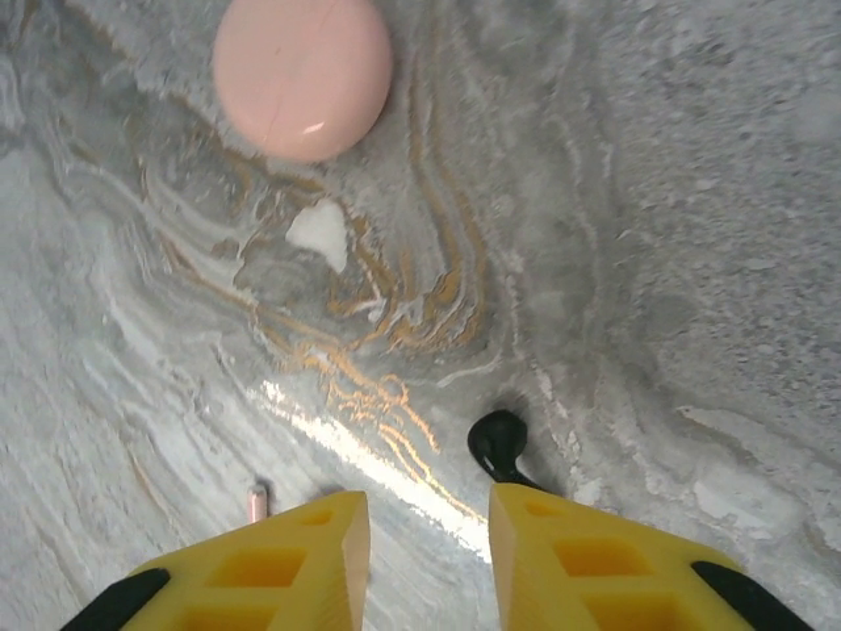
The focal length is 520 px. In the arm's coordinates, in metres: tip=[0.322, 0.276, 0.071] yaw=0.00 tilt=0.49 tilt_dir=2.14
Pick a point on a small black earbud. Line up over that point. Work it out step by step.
Small black earbud: at (497, 442)
Spot straight below the gripper: (477, 436)
Gap right in the picture ≈ 0.006 m
Gap up in the picture ≈ 0.000 m
Picture right, in the arm's axes = (cos(yaw), sin(yaw)) = (cos(0.00), sin(0.00)) = (1.000, 0.000)
Picture up, in the arm's axes = (-sin(yaw), cos(yaw)) = (0.000, 1.000)
Move = gap right × picture right + gap up × picture up = 0.006 × (1.000, 0.000) + 0.000 × (0.000, 1.000) = (0.006, 0.000) m
Goal = tip + move = (0.322, 0.276) + (0.006, 0.000) = (0.328, 0.276) m
Length of the move = √(0.006² + 0.000²) = 0.006 m
Lined up to begin with (within 0.02 m)? 0.006 < 0.02, so yes
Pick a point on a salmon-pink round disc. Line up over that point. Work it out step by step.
Salmon-pink round disc: at (302, 72)
Spot straight below the gripper: (477, 436)
Gap right in the picture ≈ -0.039 m
Gap up in the picture ≈ 0.095 m
Picture right, in the arm's axes = (cos(yaw), sin(yaw)) = (cos(0.00), sin(0.00)) = (1.000, 0.000)
Picture up, in the arm's axes = (-sin(yaw), cos(yaw)) = (0.000, 1.000)
Move = gap right × picture right + gap up × picture up = -0.039 × (1.000, 0.000) + 0.095 × (0.000, 1.000) = (-0.039, 0.095) m
Goal = tip + move = (0.322, 0.276) + (-0.039, 0.095) = (0.283, 0.371) m
Length of the move = √((-0.039)² + 0.095²) = 0.103 m
Lined up to begin with (within 0.02 m)? 0.103 ≥ 0.02, so no
